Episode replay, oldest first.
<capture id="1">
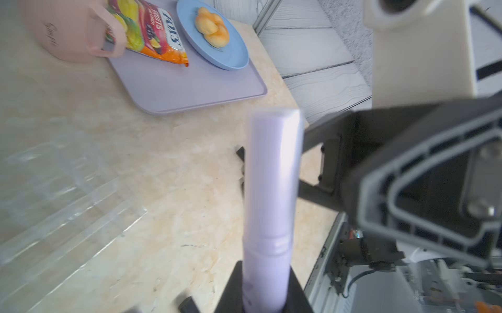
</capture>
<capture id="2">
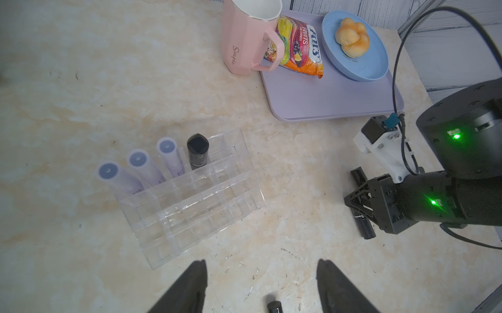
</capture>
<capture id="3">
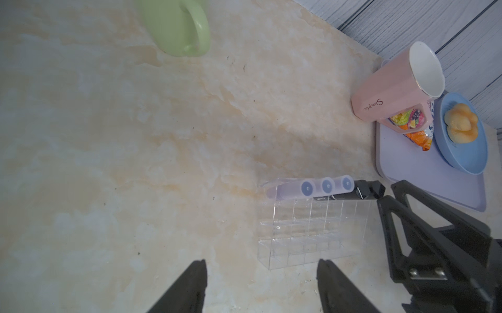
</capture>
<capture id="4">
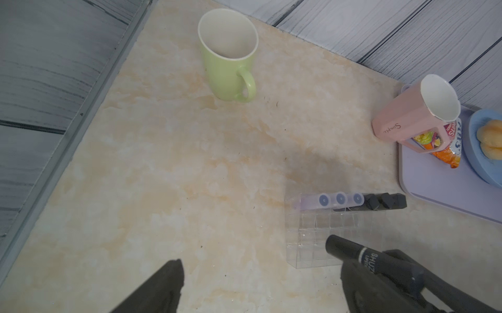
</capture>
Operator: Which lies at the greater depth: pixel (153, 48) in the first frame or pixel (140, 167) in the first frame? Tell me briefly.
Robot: Pixel (153, 48) in the first frame is further away.
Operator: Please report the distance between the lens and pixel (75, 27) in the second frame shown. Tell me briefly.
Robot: Roughly 25.9 cm.
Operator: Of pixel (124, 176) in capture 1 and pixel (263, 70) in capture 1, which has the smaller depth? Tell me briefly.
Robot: Pixel (124, 176) in capture 1 is closer.
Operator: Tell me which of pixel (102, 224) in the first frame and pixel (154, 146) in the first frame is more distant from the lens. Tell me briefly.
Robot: My answer is pixel (154, 146) in the first frame.
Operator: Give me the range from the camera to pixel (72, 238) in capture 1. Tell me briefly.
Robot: Looks like 18.9 cm.
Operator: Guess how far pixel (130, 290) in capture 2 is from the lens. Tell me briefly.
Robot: Somewhere near 19.8 cm.
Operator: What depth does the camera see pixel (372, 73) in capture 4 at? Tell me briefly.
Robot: It's roughly 41.9 cm from the lens.
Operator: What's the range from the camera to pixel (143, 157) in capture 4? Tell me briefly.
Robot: 27.0 cm, roughly.
